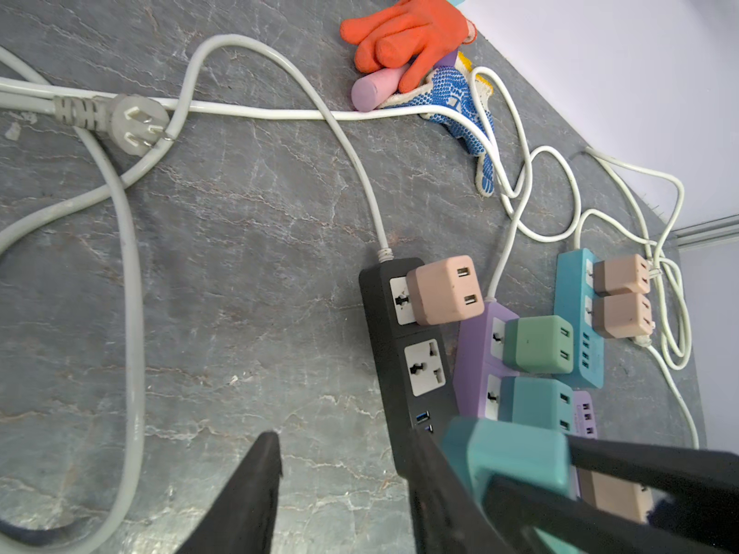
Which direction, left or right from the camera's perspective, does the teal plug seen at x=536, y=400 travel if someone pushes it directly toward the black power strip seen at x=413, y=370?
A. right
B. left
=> B
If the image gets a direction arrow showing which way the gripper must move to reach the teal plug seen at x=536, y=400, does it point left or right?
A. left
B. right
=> B
